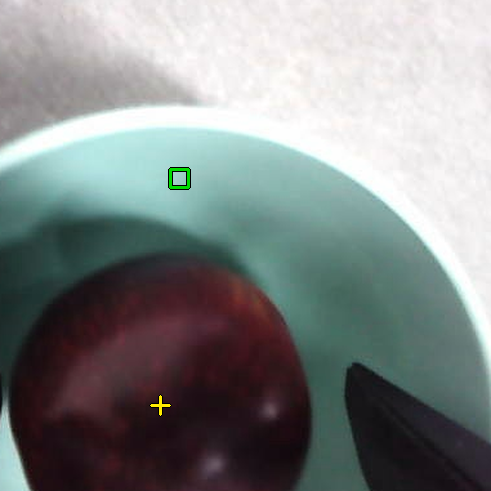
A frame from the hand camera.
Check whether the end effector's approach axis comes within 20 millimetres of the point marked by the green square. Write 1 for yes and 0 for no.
0

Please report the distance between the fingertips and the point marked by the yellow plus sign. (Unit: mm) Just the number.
24

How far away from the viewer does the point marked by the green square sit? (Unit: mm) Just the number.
125

